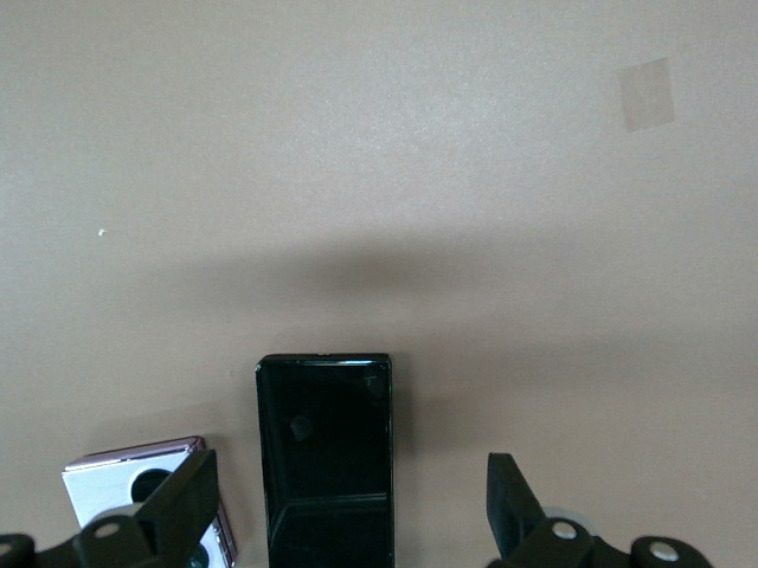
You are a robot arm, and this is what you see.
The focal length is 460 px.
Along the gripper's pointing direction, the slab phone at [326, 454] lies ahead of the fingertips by 7.7 centimeters.
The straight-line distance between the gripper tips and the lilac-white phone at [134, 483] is 15.2 centimeters.
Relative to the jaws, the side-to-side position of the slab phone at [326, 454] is 2.0 centimeters to the left.
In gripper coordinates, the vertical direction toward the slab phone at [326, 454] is down.
